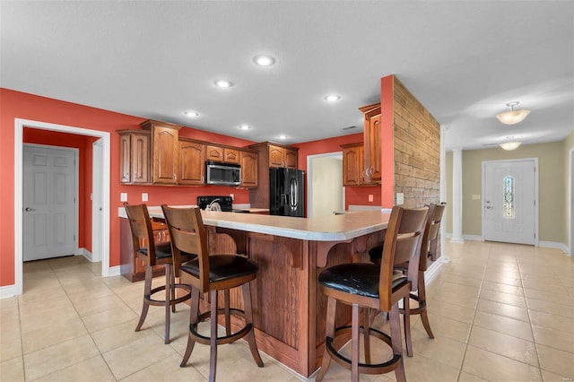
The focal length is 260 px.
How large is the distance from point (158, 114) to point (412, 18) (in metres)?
3.53

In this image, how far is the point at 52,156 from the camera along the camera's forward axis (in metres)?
4.57

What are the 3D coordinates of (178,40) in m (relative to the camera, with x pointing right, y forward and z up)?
(-0.85, 2.07, 1.19)

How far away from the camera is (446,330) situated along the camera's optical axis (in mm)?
2211

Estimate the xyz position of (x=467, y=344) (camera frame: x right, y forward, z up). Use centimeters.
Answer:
(138, 200, -117)

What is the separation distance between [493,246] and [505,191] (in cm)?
144

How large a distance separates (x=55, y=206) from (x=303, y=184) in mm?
4609

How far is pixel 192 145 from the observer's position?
4.39 metres

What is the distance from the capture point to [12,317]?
2416mm

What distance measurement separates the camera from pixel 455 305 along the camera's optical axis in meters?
2.73

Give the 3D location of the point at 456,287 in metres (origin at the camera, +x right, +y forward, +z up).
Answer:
(2.11, 3.27, -1.20)

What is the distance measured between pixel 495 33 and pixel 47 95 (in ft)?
15.3

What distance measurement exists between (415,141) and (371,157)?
2.21ft

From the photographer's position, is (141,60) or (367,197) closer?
(141,60)

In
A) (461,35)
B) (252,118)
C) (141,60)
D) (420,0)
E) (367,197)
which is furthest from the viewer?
(367,197)

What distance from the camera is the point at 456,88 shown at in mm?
2951

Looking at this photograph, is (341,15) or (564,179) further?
(564,179)

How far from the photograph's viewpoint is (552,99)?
10.7ft

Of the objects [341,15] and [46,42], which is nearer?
[341,15]

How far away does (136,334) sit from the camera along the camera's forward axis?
2113 millimetres

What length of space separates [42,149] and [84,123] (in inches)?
68.0

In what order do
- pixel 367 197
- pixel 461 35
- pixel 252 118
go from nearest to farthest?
pixel 461 35, pixel 252 118, pixel 367 197

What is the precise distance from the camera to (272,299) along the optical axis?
1829 millimetres
